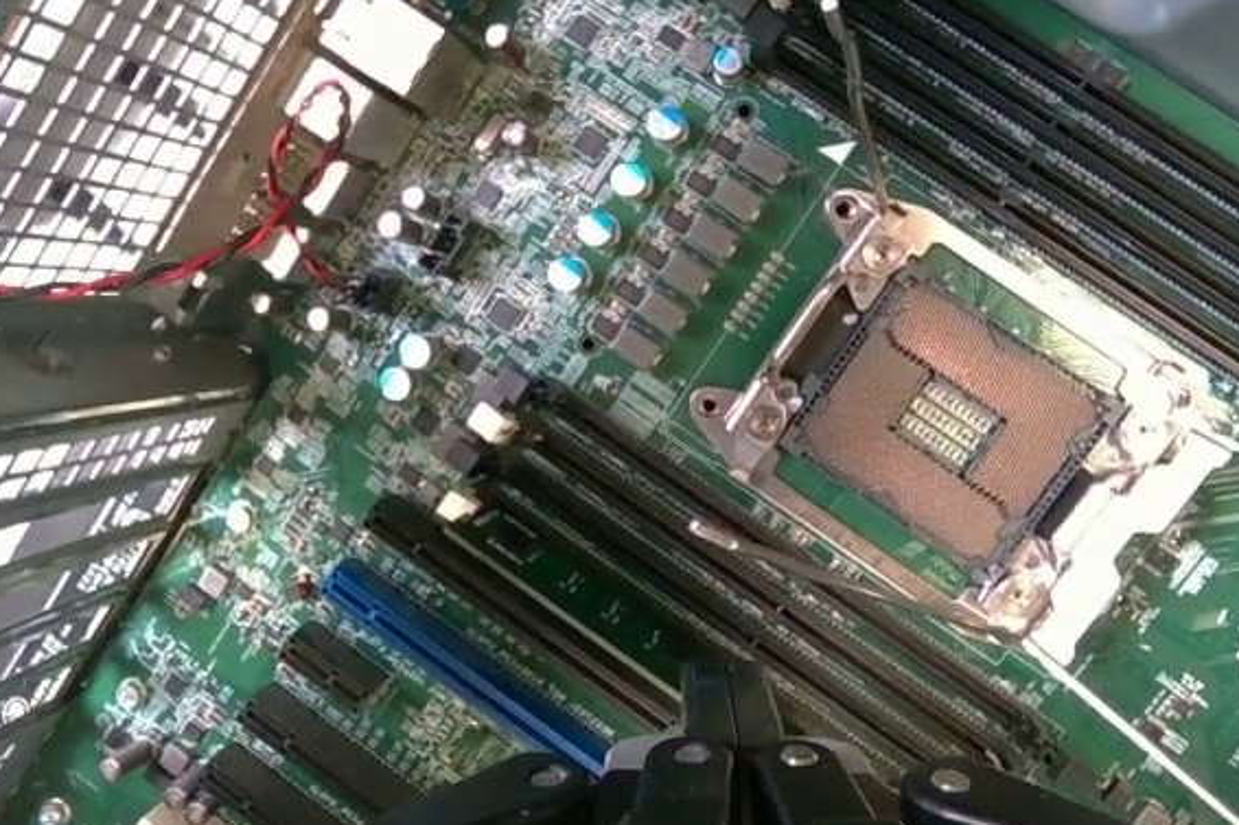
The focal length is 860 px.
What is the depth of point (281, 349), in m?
0.220
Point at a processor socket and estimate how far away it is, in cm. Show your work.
Pixel: (951, 416)
Edge pixels: (799, 310), (1127, 539)
Apparent span = √((1127 − 799)² + (539 − 310)²) = 400 px
Real span ≈ 8.7 cm
Distance = focal length × real span ÷ apparent span = 860 × 8.7 ÷ 400 = 18.7 cm
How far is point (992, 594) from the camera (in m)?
0.196
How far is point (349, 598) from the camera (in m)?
0.210
